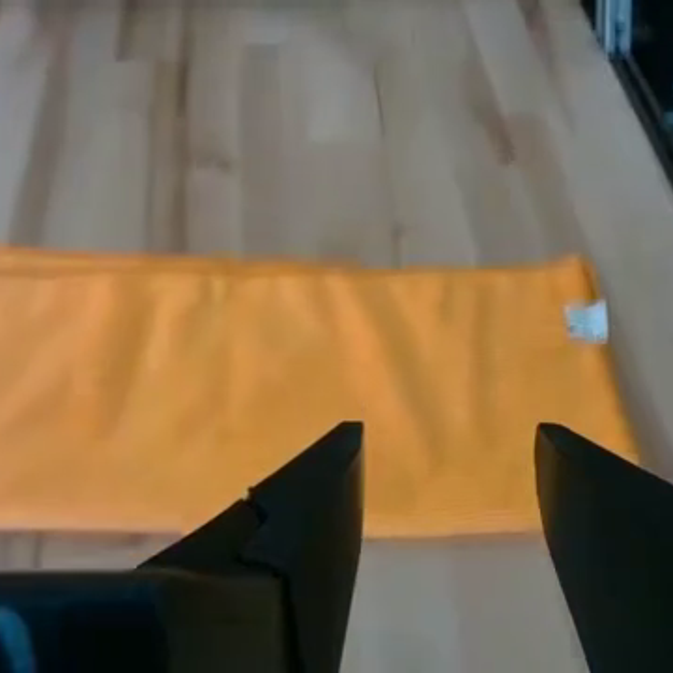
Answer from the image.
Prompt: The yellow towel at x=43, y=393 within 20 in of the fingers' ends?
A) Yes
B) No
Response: A)

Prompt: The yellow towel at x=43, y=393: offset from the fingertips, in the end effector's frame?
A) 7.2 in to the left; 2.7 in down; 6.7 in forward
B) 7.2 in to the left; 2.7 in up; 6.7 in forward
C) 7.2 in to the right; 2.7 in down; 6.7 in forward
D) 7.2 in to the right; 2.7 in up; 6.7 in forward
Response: A)

